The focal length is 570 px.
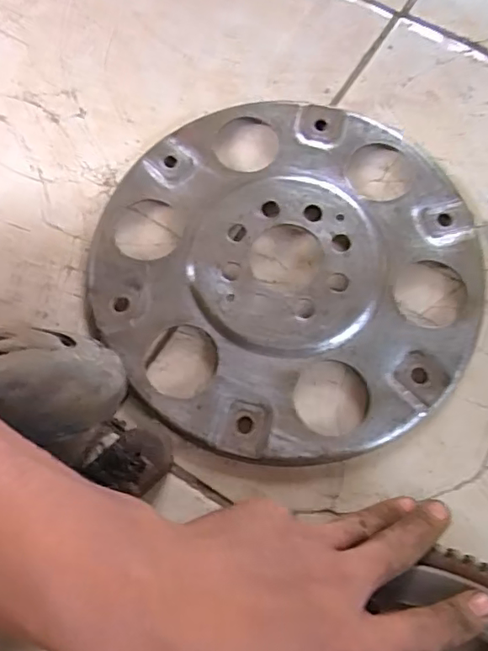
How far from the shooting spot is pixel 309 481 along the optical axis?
1.155ft

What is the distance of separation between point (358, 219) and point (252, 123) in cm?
11.4

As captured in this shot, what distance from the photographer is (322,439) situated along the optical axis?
1.145ft

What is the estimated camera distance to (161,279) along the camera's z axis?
38.7 cm

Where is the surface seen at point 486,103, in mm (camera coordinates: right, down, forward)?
(182, -167, 429)

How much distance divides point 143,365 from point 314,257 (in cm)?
13.8

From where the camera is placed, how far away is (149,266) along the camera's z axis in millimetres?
392

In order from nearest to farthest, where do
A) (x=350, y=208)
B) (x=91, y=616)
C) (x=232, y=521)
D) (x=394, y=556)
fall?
(x=91, y=616), (x=232, y=521), (x=394, y=556), (x=350, y=208)

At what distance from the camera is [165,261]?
0.391 metres

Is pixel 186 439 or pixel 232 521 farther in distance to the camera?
pixel 186 439

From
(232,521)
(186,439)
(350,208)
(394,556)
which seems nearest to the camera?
(232,521)

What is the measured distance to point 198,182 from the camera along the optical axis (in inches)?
16.32

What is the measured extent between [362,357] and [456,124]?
195 millimetres

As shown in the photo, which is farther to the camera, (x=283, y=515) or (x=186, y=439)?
(x=186, y=439)

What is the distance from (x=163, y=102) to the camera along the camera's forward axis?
44.7cm

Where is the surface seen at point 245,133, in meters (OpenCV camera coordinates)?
(0.001, -0.145, 0.432)

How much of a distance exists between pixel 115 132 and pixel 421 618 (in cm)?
37.9

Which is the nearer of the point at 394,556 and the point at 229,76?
the point at 394,556

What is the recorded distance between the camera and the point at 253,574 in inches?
8.75

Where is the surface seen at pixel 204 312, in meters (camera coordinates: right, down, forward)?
(-0.026, -0.009, 0.376)

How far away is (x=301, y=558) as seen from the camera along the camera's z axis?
0.779ft

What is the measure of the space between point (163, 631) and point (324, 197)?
0.969 ft

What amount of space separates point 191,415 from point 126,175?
7.40 inches
